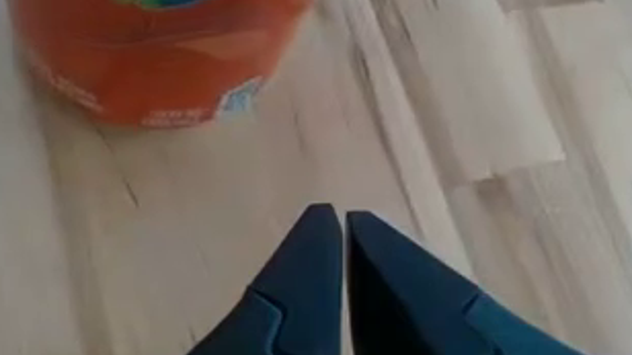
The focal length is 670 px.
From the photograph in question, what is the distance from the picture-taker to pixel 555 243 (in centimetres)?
18.5

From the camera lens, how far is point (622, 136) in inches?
8.11

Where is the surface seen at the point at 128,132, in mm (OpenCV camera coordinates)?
(-44, -11, 155)

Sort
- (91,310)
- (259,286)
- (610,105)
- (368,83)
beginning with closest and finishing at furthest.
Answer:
(259,286) < (91,310) < (368,83) < (610,105)

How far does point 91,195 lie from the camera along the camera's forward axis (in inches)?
5.84

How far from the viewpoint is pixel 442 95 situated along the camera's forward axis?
0.189 m

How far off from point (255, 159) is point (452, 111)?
60 millimetres

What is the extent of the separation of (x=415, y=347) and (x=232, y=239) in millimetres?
91

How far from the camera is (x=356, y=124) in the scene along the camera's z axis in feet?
0.579

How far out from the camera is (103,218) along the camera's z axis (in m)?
0.147

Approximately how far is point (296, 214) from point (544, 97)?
3.51 inches

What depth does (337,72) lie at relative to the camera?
0.180 metres

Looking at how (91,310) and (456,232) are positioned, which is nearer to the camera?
(91,310)

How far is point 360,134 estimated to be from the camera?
17.6cm

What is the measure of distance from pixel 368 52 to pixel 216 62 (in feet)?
0.228

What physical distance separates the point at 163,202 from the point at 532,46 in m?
0.125

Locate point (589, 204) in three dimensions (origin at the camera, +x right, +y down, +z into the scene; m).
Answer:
(0.078, 0.007, 0.193)

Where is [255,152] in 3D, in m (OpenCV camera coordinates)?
(-0.015, -0.006, 0.165)

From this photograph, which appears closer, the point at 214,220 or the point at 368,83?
the point at 214,220

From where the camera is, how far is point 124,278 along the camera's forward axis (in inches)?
5.70

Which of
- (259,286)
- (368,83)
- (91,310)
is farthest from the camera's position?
(368,83)

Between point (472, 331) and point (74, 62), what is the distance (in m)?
0.094

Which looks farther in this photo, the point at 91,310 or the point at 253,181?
the point at 253,181
